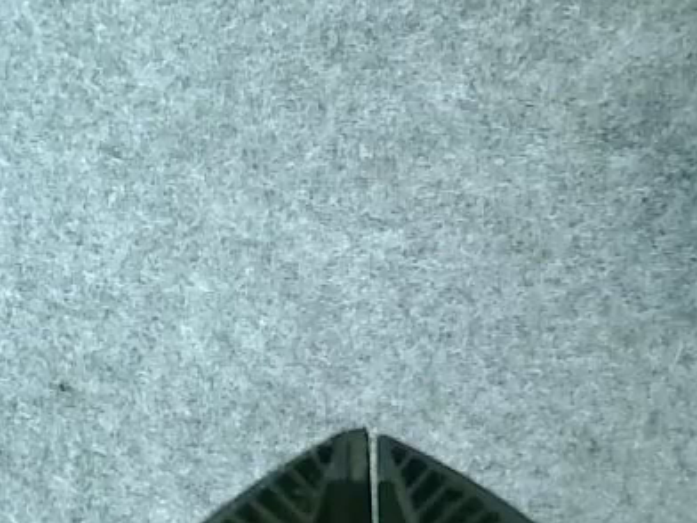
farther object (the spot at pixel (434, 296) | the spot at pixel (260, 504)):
the spot at pixel (434, 296)
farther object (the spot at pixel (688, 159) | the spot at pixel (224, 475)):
the spot at pixel (224, 475)
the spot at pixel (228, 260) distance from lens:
25.4 centimeters
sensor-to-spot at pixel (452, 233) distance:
22.4 centimeters
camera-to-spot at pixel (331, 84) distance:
23.6 centimeters
